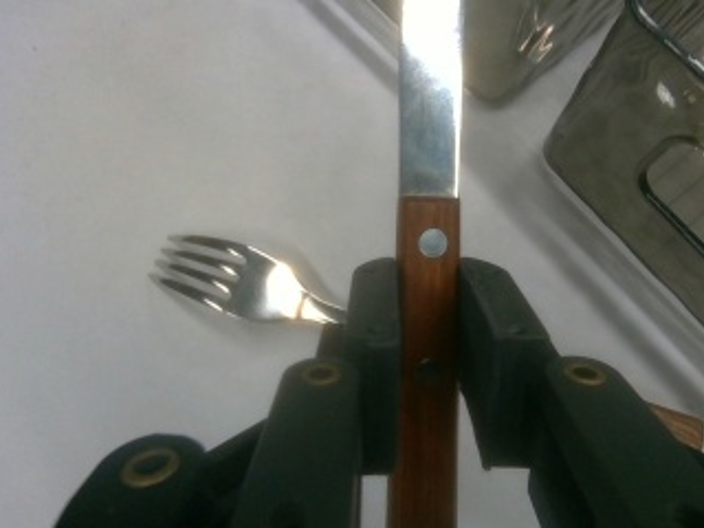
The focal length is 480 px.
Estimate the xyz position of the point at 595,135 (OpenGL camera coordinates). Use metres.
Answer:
(0.079, 0.042, -0.149)

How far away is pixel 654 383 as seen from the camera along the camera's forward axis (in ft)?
0.531

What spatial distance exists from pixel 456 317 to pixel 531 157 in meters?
0.127

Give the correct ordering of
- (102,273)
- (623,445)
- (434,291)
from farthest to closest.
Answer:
(102,273), (434,291), (623,445)

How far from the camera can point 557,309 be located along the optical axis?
6.77 inches

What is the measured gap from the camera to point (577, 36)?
0.186m

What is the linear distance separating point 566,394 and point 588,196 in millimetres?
134

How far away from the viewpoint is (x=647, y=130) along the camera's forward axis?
5.07 inches

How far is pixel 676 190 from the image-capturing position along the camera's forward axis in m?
0.175

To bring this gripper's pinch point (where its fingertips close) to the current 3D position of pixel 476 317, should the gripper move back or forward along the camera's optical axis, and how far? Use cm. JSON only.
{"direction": "back", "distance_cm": 3.4}

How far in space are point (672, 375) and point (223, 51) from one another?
8.78 inches

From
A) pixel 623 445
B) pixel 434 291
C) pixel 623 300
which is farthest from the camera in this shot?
pixel 623 300

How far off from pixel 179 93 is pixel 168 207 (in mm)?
53

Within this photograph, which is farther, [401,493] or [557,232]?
[557,232]

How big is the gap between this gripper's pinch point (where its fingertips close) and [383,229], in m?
0.078

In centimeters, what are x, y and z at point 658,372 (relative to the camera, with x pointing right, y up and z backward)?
(11.0, -3.9, -16.3)

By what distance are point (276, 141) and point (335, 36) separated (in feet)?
0.187

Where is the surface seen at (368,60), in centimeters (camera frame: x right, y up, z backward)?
(0.7, 8.8, -20.7)

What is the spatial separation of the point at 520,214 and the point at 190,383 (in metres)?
0.139

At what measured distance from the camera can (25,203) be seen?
20.3 centimetres

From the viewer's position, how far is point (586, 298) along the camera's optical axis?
17.2 centimetres

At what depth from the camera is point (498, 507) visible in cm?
15.7

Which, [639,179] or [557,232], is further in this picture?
[557,232]

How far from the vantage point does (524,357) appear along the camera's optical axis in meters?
0.067

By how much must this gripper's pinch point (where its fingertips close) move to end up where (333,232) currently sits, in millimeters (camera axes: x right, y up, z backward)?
(-23, 19, -76)

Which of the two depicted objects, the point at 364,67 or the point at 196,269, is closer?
the point at 196,269

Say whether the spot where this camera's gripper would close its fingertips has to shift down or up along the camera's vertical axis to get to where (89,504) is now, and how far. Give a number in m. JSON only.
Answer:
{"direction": "down", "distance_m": 0.019}
